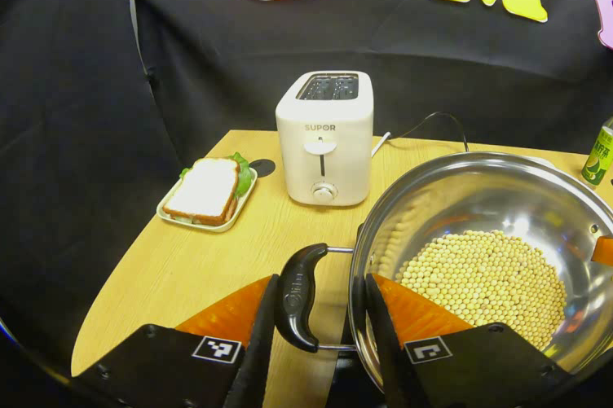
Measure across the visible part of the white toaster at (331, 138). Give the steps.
True span ≈ 11.0 cm
Opposite edges: (279, 138), (372, 138)
Span in pixels = 372 - 279 = 93 px
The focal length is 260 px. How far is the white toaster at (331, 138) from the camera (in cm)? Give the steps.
Depth = focal length * true span / span in pixels = 260 * 11.0 / 93 = 30.8 cm
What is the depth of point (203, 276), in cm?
25.6
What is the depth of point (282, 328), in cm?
10.2
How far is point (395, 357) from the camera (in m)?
0.064
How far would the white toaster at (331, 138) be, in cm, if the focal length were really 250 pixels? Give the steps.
Depth = focal length * true span / span in pixels = 250 * 11.0 / 93 = 29.6 cm
